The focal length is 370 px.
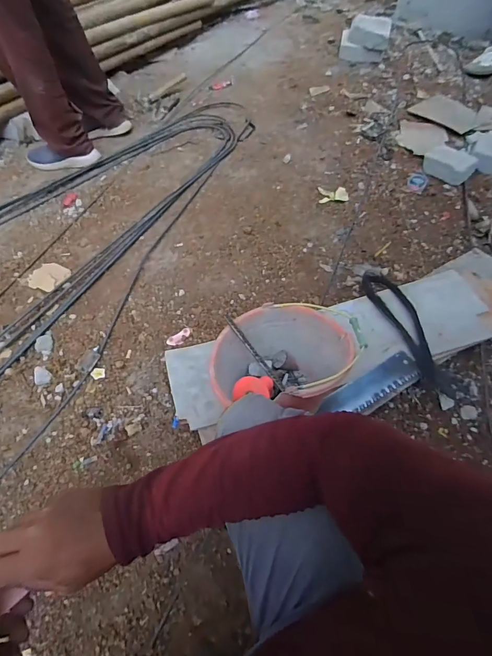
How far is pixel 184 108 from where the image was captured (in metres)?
1.716

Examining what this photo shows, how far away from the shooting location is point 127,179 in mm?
1407

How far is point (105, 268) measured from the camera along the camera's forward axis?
46.12 inches

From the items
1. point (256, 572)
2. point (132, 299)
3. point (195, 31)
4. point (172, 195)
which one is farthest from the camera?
point (195, 31)

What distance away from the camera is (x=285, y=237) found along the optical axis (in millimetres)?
1250

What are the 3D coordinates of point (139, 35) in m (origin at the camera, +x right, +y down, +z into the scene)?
(-0.528, -1.446, 1.823)

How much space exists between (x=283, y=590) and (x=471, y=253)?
3.853 ft

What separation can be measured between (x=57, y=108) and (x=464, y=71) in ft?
6.869

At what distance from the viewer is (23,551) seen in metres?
0.340

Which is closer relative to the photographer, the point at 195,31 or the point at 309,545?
the point at 309,545

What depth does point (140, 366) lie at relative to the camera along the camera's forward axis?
3.263ft

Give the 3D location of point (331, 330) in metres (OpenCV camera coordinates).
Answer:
(0.192, 0.005, 0.828)

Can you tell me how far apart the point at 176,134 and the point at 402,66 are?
1.372 metres

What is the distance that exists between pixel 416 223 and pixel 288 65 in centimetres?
125.2

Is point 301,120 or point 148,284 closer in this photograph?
point 148,284

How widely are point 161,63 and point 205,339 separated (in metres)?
1.792

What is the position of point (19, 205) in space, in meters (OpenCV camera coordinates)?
(-0.819, -0.443, 1.333)

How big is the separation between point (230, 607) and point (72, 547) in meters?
0.536

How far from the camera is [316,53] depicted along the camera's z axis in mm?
2044

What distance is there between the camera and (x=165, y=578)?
752 mm

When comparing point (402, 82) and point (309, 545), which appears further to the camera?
point (402, 82)

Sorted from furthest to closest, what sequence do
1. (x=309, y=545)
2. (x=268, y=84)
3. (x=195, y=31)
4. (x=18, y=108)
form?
(x=195, y=31) → (x=268, y=84) → (x=18, y=108) → (x=309, y=545)

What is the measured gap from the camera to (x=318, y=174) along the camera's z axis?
1440 mm
